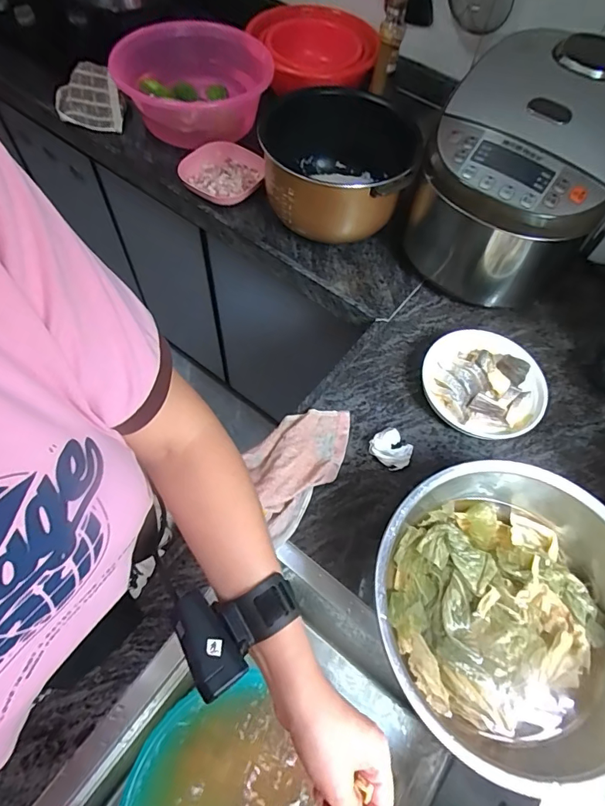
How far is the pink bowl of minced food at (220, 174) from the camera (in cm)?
82.7
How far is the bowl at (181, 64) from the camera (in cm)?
87.4
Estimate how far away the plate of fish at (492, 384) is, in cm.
64.2
